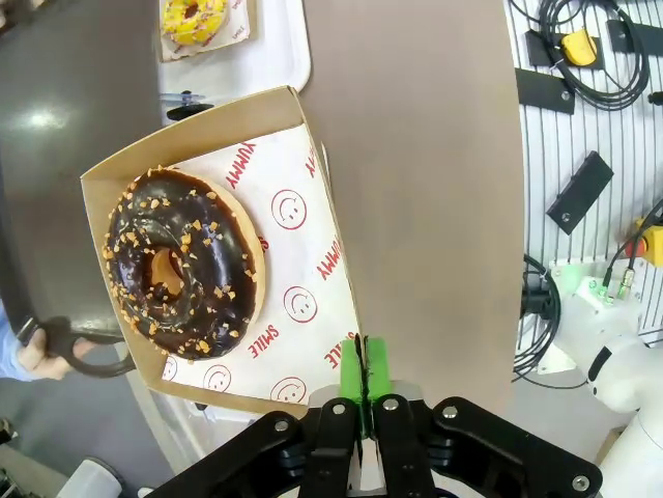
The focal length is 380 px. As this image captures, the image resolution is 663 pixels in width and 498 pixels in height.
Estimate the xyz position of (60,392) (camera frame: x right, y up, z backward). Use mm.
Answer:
(-1916, -986, -2056)

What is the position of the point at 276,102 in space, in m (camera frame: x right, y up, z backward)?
(-0.020, 0.056, -0.131)

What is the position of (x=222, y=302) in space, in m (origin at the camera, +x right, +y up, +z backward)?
(-0.043, -0.019, -0.146)

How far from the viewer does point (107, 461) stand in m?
2.225

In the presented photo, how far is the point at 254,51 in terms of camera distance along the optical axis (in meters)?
0.418

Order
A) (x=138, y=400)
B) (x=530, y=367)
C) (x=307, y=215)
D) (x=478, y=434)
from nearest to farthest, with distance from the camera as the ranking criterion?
(x=478, y=434) < (x=307, y=215) < (x=530, y=367) < (x=138, y=400)

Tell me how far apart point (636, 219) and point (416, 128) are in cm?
50.8

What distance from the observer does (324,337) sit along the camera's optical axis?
0.524ft

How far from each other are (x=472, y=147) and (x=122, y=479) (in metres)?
3.227

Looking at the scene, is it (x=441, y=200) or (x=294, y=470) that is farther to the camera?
(x=441, y=200)

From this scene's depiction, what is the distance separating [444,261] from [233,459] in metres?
0.439

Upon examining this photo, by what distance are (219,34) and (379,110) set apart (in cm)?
23.1

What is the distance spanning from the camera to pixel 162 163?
170 mm

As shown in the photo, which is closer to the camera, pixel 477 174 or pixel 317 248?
pixel 317 248

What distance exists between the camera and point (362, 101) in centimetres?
43.3

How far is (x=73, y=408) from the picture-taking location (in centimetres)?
208.2

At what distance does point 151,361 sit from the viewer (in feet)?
0.655

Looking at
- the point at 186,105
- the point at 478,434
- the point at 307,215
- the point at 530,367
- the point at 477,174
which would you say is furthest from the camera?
the point at 530,367

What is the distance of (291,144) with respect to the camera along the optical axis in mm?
148

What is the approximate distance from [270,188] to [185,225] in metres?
0.038

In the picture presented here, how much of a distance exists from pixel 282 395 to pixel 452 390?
1.510ft

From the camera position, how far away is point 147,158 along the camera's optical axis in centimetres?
16.4

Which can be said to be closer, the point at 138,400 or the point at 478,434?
the point at 478,434
